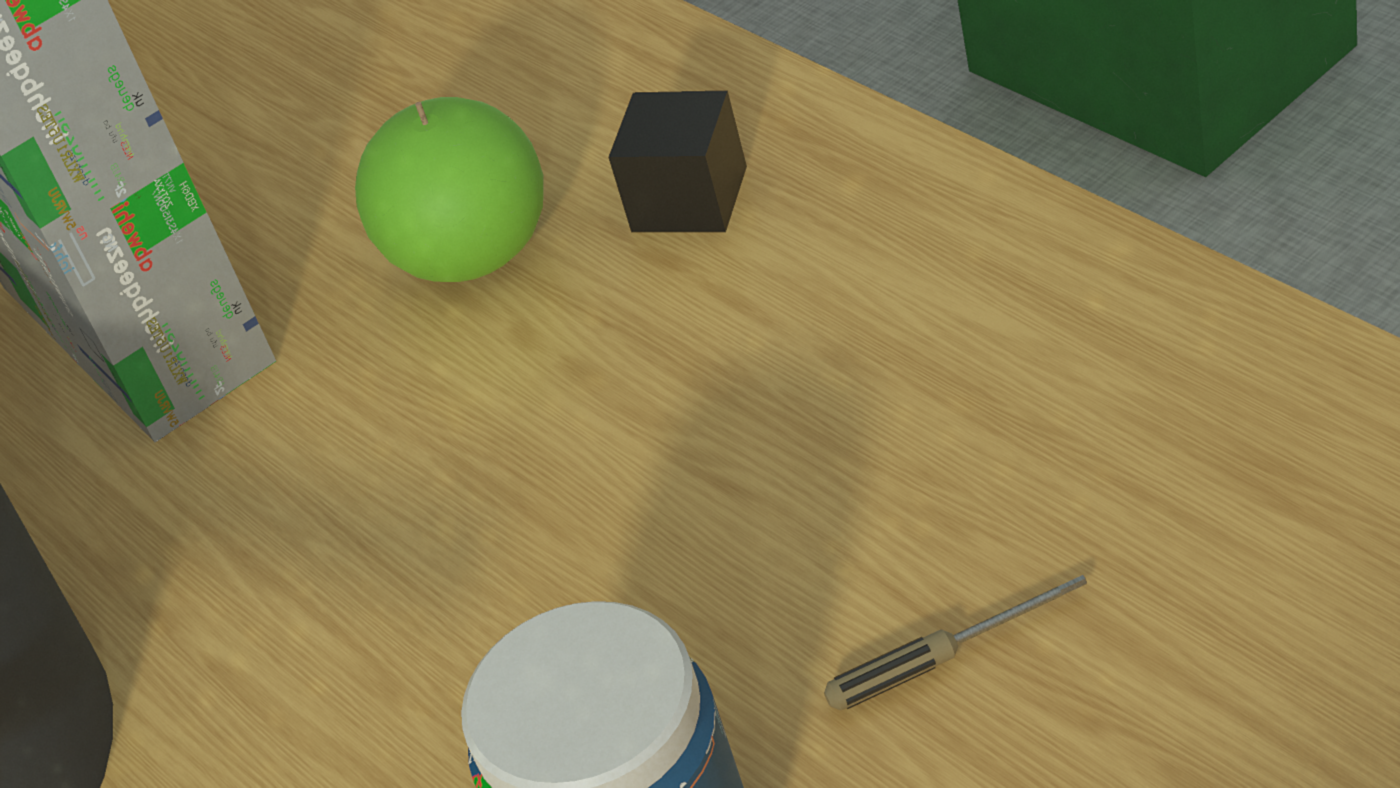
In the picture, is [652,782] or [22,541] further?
[22,541]

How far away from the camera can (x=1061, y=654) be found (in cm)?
81.1

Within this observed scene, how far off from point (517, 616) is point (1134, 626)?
0.224 metres

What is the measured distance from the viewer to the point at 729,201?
1006mm

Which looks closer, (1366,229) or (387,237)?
(387,237)

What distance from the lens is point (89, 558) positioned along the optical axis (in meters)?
0.944

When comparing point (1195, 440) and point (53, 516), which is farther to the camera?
point (53, 516)

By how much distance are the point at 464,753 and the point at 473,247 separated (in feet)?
0.767

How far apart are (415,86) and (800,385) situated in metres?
0.297

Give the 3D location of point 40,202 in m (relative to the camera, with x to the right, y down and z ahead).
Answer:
(-0.248, -0.072, 0.896)

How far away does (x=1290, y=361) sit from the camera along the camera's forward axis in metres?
0.884

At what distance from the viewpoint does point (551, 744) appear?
2.300 ft

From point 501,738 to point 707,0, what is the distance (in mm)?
1634

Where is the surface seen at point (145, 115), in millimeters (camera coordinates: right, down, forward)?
(-211, -106, 907)

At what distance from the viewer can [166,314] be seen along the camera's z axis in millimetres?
956

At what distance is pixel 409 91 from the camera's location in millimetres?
1122

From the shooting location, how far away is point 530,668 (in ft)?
2.373
